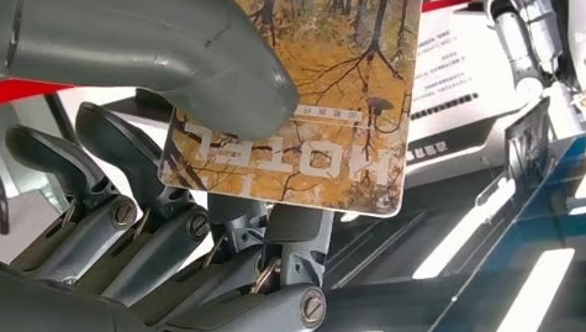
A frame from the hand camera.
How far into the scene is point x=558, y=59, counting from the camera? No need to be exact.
1.8 m.
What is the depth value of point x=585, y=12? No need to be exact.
1.6 m from the camera.
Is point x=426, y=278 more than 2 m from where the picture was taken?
yes
